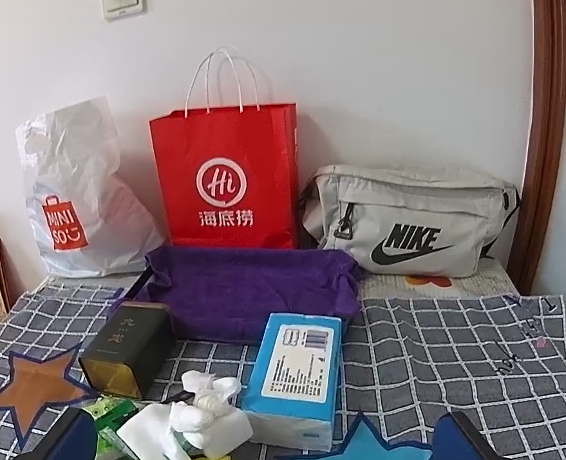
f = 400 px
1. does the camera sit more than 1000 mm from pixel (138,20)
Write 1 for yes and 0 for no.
0
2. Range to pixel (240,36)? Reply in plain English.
670 mm, roughly.
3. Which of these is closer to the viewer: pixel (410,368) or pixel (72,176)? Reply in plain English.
Pixel (410,368) is in front.
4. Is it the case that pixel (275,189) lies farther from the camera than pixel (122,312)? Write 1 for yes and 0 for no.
1
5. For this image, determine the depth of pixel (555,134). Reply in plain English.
About 627 mm.
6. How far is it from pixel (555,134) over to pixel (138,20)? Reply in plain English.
Best guess: 821 mm.
